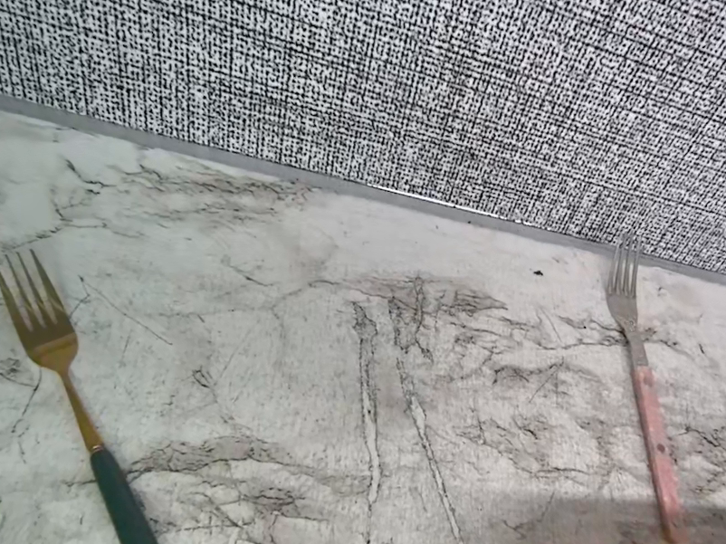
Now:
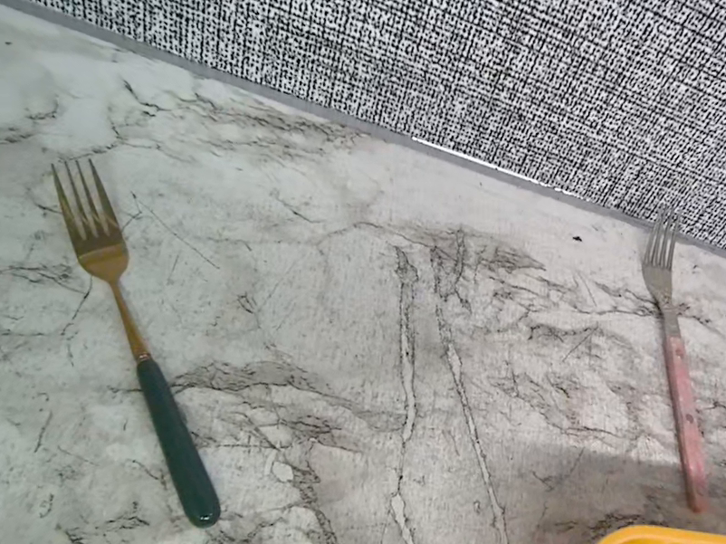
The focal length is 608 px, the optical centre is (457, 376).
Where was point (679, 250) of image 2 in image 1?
[643, 273]
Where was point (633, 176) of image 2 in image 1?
[591, 203]
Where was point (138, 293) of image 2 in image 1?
[90, 380]
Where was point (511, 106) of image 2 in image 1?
[462, 146]
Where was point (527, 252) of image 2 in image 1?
[487, 292]
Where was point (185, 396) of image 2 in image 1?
[142, 482]
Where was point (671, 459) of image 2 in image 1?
[644, 492]
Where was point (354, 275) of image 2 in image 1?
[311, 336]
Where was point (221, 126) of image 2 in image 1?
[168, 196]
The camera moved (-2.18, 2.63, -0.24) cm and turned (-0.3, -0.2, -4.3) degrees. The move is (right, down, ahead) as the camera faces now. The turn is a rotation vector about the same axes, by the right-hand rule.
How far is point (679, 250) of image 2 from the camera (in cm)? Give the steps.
Same point in image 1: (643, 273)
Lens distortion: small
Corrected for the turn = (643, 273) rotated by (0.3, 0.2, 4.3) degrees = (653, 284)
Parallax in y = 284 - 250 = 34 px
Pixels from centre = 284 - 376 = -92 px
Depth = (focal length * move down - pixels from centre * move ahead) / parallax = (608 * 2.63 - (-92) * (-0.24)) / 34 = (1599.04 - 22.08) / 34 = 1576.96 / 34 = 46.4 cm
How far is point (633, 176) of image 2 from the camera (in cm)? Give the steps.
Same point in image 1: (591, 203)
Lens distortion: small, but non-square pixels can throw off triangulation
Depth by eye ~ 47.4 cm
